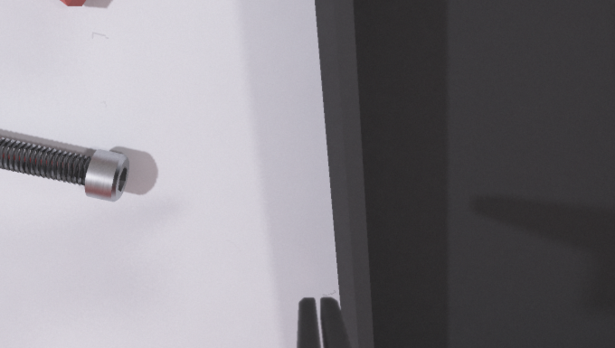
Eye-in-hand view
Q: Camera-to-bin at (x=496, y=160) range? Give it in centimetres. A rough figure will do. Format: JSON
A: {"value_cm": 19}
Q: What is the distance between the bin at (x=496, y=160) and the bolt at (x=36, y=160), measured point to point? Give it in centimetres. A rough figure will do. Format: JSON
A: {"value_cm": 17}
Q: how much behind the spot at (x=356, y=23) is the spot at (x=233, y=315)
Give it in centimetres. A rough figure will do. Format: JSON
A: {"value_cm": 4}
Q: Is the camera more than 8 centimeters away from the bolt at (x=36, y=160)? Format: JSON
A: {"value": true}
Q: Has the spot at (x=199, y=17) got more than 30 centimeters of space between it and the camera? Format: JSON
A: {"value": false}
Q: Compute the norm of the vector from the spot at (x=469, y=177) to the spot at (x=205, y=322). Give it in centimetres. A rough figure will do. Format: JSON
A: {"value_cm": 13}
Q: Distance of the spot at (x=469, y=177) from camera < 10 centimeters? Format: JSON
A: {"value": false}
